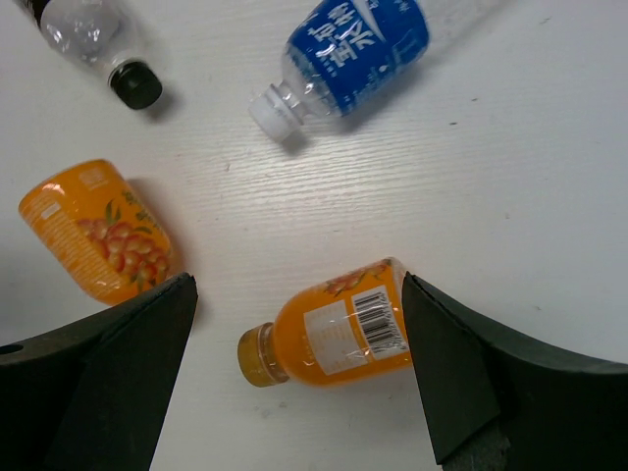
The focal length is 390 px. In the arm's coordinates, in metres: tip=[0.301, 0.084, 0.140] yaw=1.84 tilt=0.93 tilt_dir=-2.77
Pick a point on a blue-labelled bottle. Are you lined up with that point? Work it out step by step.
Blue-labelled bottle: at (351, 46)
Going straight down, the gripper lands at: (329, 270)
Gap right in the picture ≈ 0.019 m
Gap up in the picture ≈ 0.129 m
Picture right, in the arm's axes = (cos(yaw), sin(yaw)) = (cos(1.84), sin(1.84)) = (-0.266, 0.964)
Picture up, in the arm's axes = (-sin(yaw), cos(yaw)) = (-0.964, -0.266)
Move = gap right · picture right + gap up · picture up = 0.019 · (-0.266, 0.964) + 0.129 · (-0.964, -0.266) = (-0.129, -0.016) m
Target = tip + move = (0.301, 0.084) + (-0.129, -0.016) = (0.172, 0.068) m
Distance to move = √((-0.129)² + (-0.016)²) = 0.130 m
Lined up (within 0.02 m)? 0.130 ≥ 0.02, so no
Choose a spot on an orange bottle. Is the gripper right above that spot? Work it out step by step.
Orange bottle: at (339, 333)
Going straight down, the gripper lands at: (329, 270)
Gap right in the picture ≈ 0.011 m
Gap up in the picture ≈ -0.031 m
Picture right, in the arm's axes = (cos(yaw), sin(yaw)) = (cos(1.84), sin(1.84)) = (-0.266, 0.964)
Picture up, in the arm's axes = (-sin(yaw), cos(yaw)) = (-0.964, -0.266)
Move = gap right · picture right + gap up · picture up = 0.011 · (-0.266, 0.964) + (-0.031) · (-0.964, -0.266) = (0.027, 0.019) m
Target = tip + move = (0.301, 0.084) + (0.027, 0.019) = (0.328, 0.103) m
Distance to move = √(0.027² + 0.019²) = 0.033 m
Lined up (within 0.02 m)? 0.033 ≥ 0.02, so no
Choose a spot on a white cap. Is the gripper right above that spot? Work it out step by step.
White cap: at (269, 110)
Going straight down, the gripper lands at: (329, 270)
Gap right in the picture ≈ -0.033 m
Gap up in the picture ≈ 0.100 m
Picture right, in the arm's axes = (cos(yaw), sin(yaw)) = (cos(1.84), sin(1.84)) = (-0.266, 0.964)
Picture up, in the arm's axes = (-sin(yaw), cos(yaw)) = (-0.964, -0.266)
Move = gap right · picture right + gap up · picture up = -0.033 · (-0.266, 0.964) + 0.100 · (-0.964, -0.266) = (-0.088, -0.058) m
Target = tip + move = (0.301, 0.084) + (-0.088, -0.058) = (0.213, 0.026) m
Distance to move = √((-0.088)² + (-0.058)²) = 0.105 m
Lined up (within 0.02 m)? 0.105 ≥ 0.02, so no
